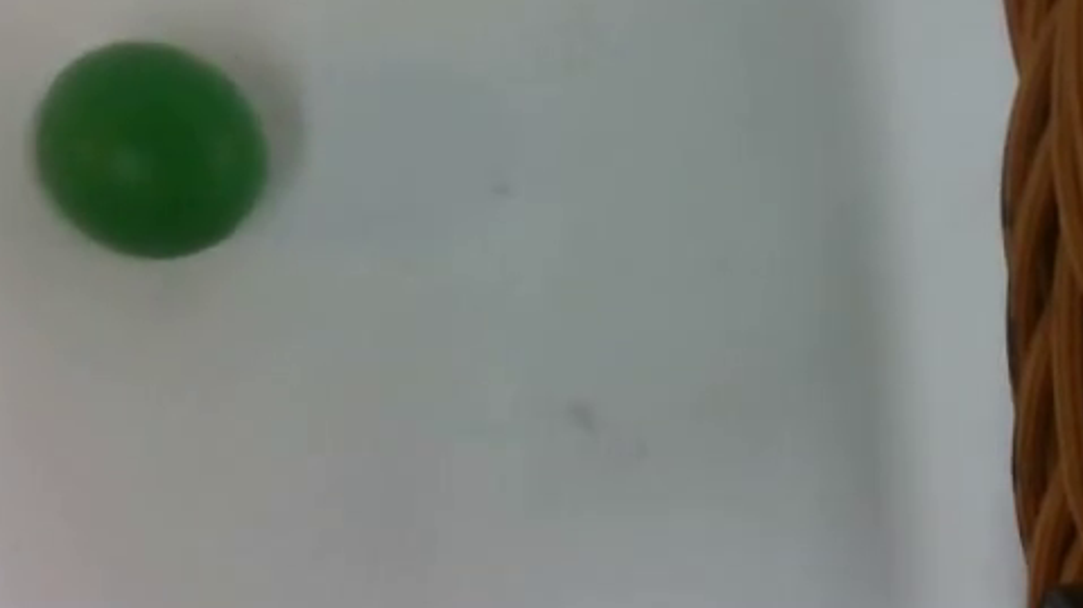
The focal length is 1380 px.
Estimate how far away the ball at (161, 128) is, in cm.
27.6
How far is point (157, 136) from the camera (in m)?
0.268
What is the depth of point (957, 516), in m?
0.379
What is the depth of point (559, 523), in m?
0.333
